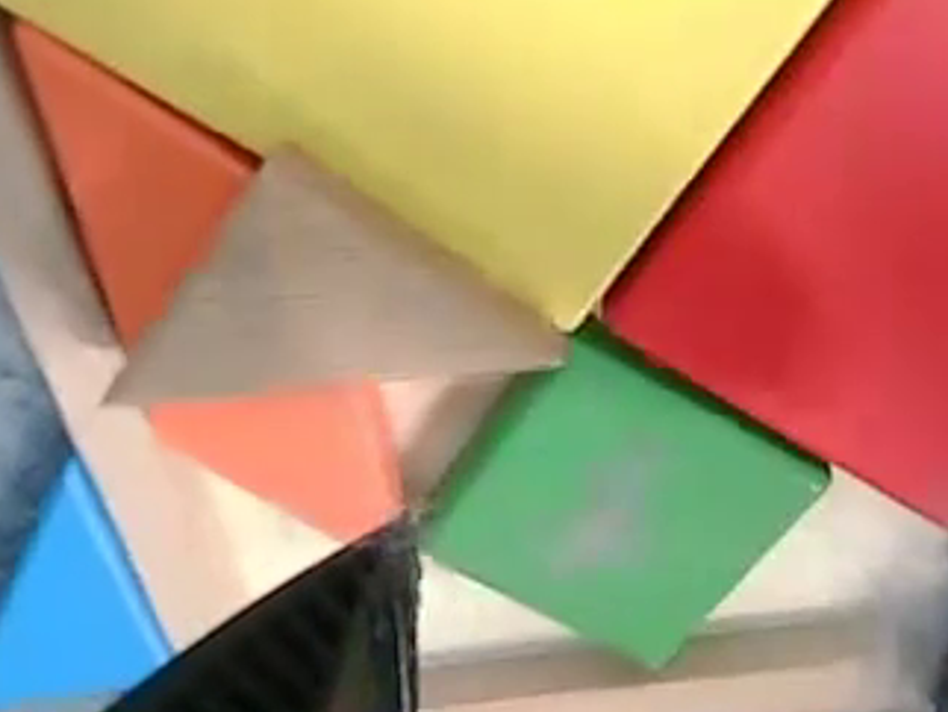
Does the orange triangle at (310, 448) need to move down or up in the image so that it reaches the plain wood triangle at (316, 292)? up
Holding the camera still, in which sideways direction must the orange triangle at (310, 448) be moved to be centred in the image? right
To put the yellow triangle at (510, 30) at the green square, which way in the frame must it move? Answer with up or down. down
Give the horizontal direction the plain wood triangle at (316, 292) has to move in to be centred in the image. right
